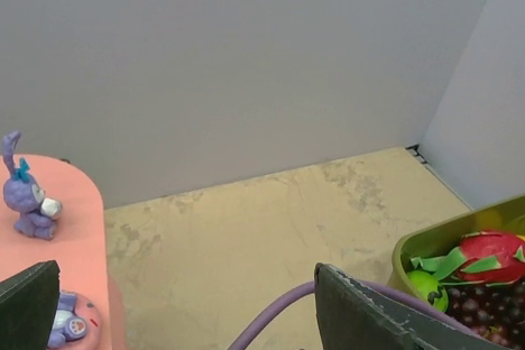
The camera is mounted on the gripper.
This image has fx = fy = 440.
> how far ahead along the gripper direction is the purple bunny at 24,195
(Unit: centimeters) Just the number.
15.3
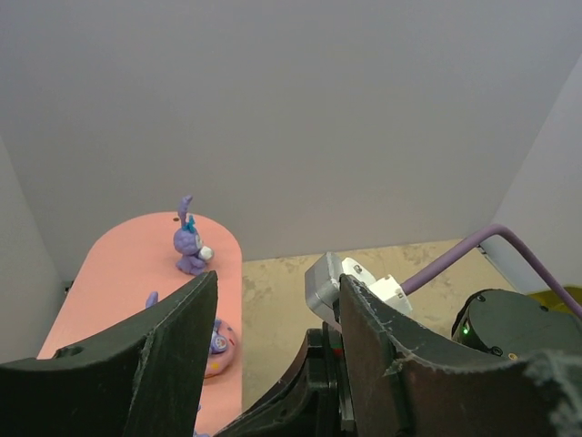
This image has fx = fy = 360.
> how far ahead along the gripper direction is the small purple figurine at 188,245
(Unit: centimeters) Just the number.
15.6
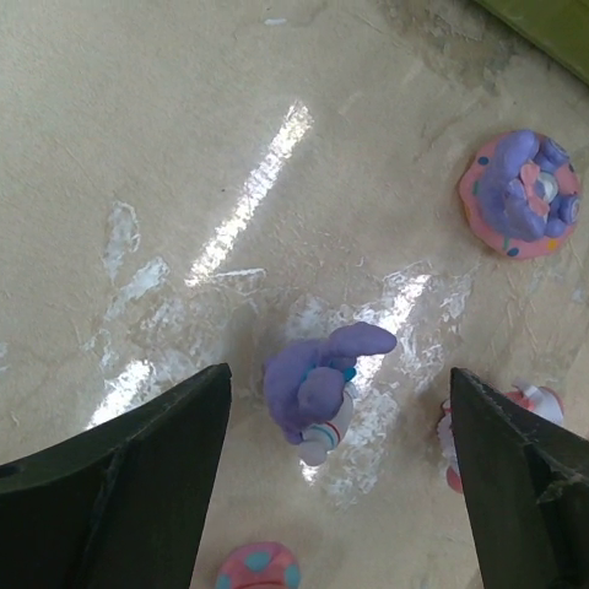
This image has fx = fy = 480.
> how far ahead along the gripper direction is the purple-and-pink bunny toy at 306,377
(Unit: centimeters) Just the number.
0.5
